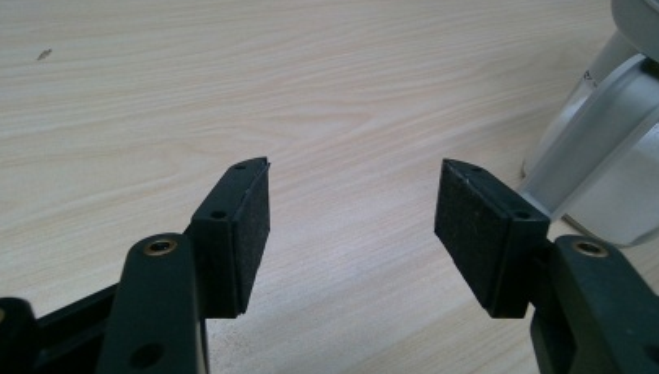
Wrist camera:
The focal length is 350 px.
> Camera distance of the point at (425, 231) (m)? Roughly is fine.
Roughly 0.18 m.
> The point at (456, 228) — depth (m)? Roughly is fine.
Roughly 0.10 m.
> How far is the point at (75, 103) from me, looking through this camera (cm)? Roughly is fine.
Roughly 22 cm.
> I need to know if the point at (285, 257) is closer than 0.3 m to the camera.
Yep.
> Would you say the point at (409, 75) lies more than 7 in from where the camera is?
Yep.
